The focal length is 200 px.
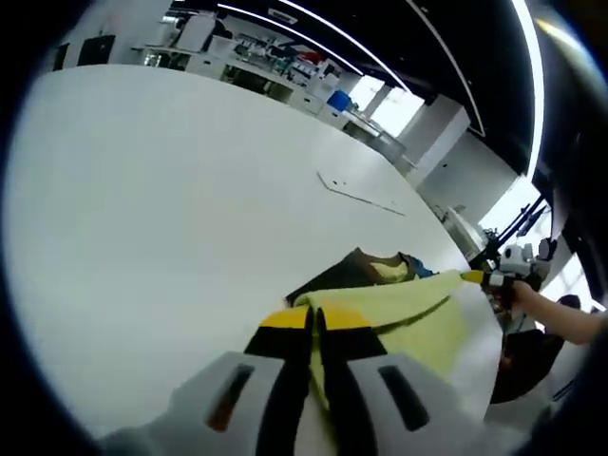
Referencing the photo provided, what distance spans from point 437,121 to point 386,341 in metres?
4.876

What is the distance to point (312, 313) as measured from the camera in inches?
4.42

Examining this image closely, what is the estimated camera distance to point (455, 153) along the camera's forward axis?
4.153 m

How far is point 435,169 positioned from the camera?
181.46 inches

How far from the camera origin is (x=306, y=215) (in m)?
0.270

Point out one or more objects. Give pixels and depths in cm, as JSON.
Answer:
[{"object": "yellow garment", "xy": [398, 313], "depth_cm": 17.9}, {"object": "white table", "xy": [171, 190], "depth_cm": 17.1}]

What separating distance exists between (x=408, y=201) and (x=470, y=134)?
5.521m

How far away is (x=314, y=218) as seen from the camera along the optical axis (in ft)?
0.902

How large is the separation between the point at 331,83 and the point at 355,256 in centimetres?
245.2

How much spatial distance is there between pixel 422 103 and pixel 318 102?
4.568 metres

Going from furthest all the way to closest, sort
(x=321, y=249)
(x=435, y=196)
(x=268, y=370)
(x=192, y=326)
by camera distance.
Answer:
(x=435, y=196) > (x=321, y=249) > (x=192, y=326) > (x=268, y=370)

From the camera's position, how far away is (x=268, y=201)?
0.808 ft

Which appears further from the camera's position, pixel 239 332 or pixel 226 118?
pixel 226 118

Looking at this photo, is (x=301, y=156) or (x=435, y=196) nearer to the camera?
(x=301, y=156)

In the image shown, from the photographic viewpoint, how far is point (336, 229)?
285 mm

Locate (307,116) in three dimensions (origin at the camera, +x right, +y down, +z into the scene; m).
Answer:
(-0.023, -0.458, 0.775)

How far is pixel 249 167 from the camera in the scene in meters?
0.277

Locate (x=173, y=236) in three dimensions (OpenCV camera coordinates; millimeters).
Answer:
(-120, 11, 142)
